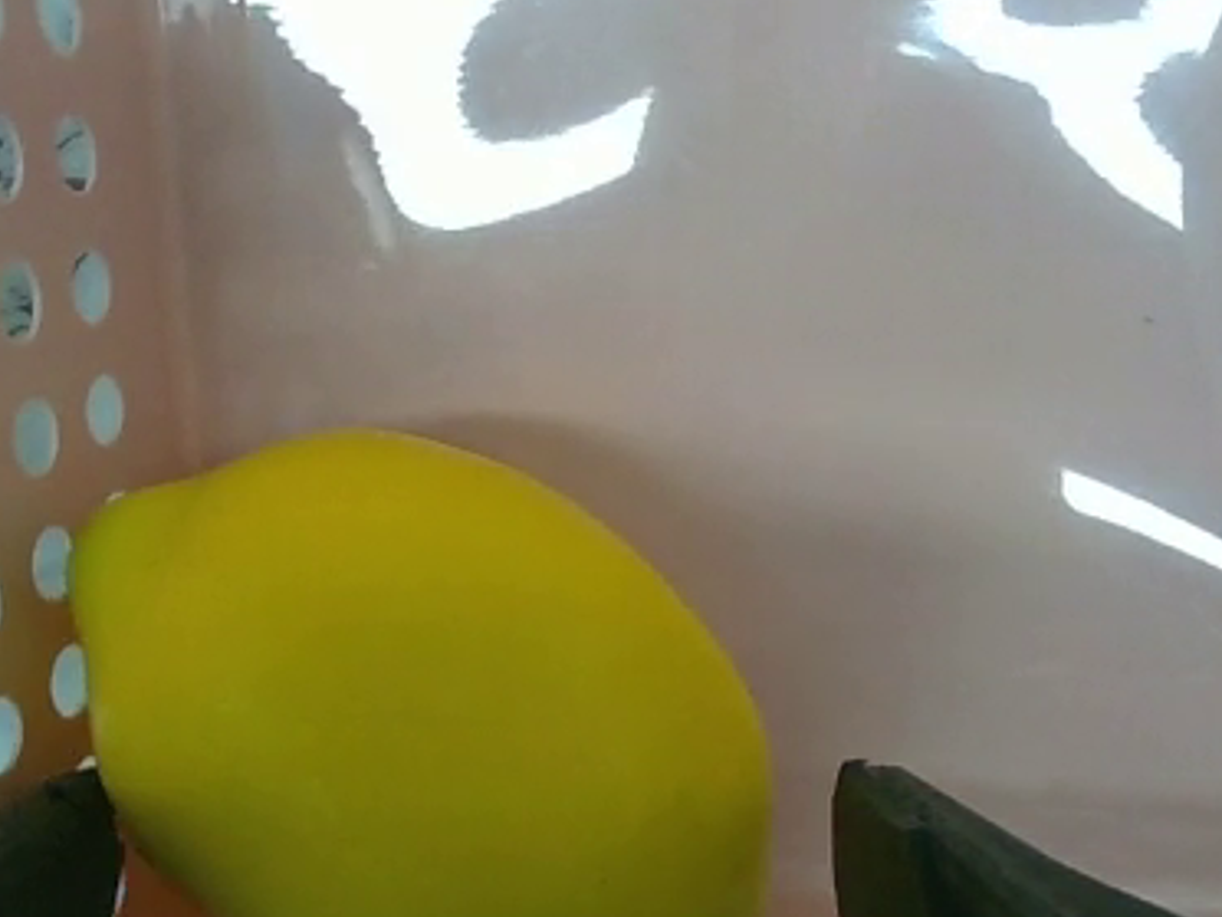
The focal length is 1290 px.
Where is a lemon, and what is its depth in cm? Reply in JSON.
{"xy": [415, 724], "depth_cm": 12.4}
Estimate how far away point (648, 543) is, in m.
0.18
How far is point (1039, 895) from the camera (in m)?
0.10
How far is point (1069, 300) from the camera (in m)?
0.16
